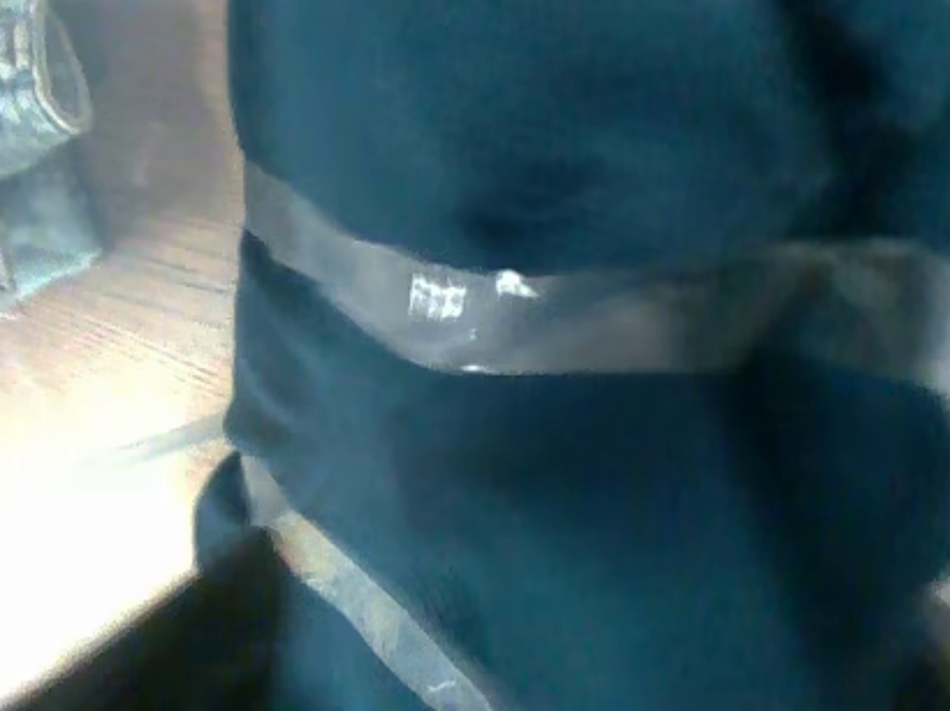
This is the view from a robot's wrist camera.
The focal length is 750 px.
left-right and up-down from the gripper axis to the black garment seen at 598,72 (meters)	right: 0.013; up: 0.054
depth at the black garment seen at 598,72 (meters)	0.116
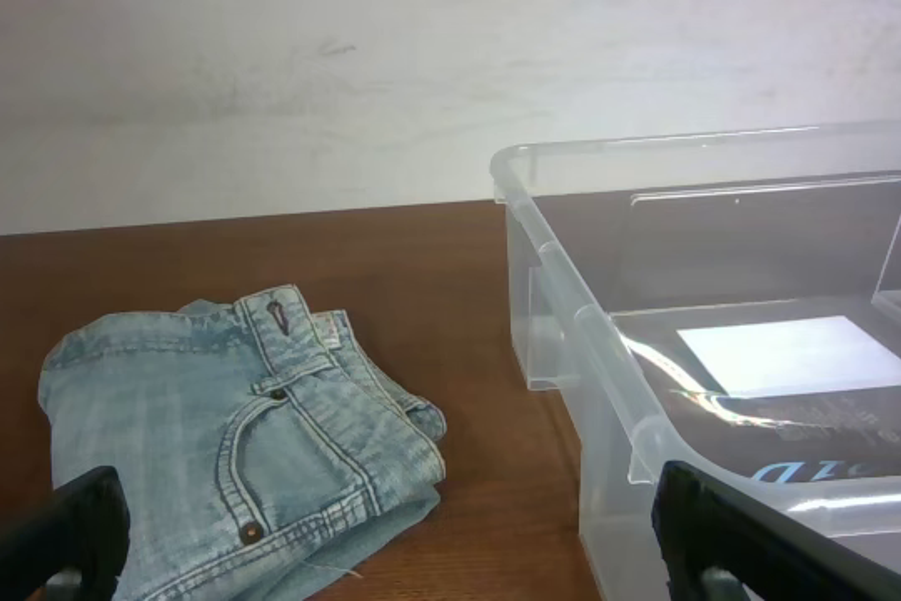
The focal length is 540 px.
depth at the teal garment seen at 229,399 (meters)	0.316
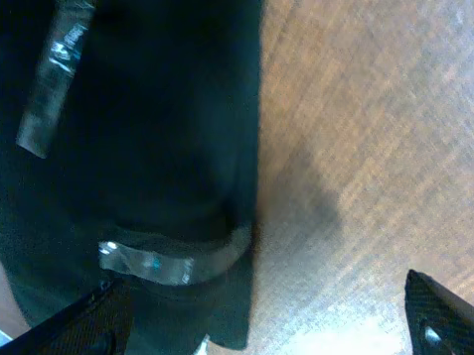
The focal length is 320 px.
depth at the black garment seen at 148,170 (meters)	0.132
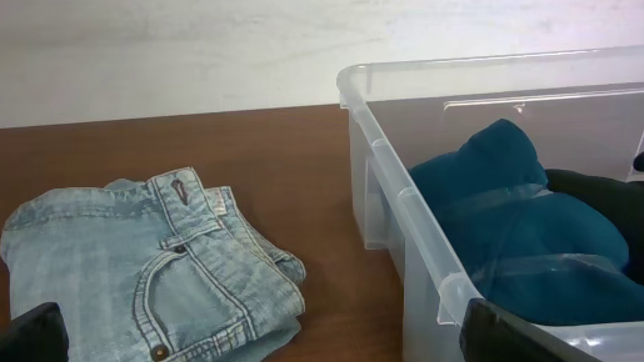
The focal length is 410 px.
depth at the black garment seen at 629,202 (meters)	0.290
